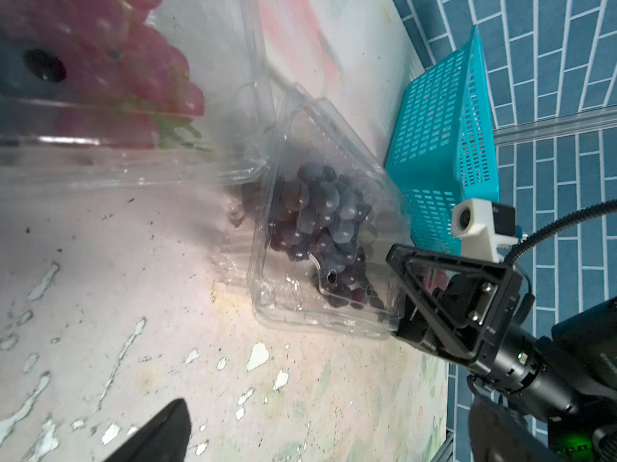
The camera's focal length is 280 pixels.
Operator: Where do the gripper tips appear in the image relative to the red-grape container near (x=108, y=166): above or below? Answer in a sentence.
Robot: The gripper tips appear below the red-grape container near (x=108, y=166) in the image.
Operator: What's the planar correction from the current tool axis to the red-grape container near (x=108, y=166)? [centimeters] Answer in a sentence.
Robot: To center the red-grape container near (x=108, y=166) on the tool axis, the gripper moves 11.1 centimeters left and 5.4 centimeters up.
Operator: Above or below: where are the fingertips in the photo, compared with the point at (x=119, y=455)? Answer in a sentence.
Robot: In the photo, the fingertips are above the point at (x=119, y=455).
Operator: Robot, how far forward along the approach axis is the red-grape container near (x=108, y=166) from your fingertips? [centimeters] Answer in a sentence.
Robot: The axial distance from the jaws to the red-grape container near (x=108, y=166) is 8.1 centimeters.
